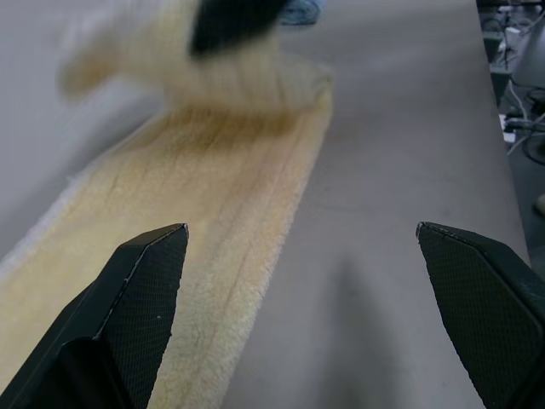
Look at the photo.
Prompt: What depth does the camera see point (x=226, y=230) at?
A: 7.5 cm
B: 35.0 cm
C: 16.2 cm
Response: C: 16.2 cm

Prompt: How far is point (x=382, y=194) from me, looking through this camera?
A: 8.7 cm
B: 16.9 cm
C: 4.5 cm
Response: B: 16.9 cm

Prompt: Could you estimate how far point (x=419, y=198) is from the camera?
A: 8.7 cm
B: 31.4 cm
C: 16.5 cm
D: 4.6 cm
Response: C: 16.5 cm

Prompt: What is the depth value of point (x=503, y=326)?
A: 14.0 cm
B: 6.5 cm
Response: B: 6.5 cm

Prompt: Determine whether point (x=388, y=209) is positioned farther from the camera than point (x=134, y=130).
A: No
B: Yes
Response: A: No

Prompt: What's the range from the camera to point (x=398, y=393)?
A: 11.0 cm
B: 44.5 cm
C: 22.1 cm
Response: A: 11.0 cm

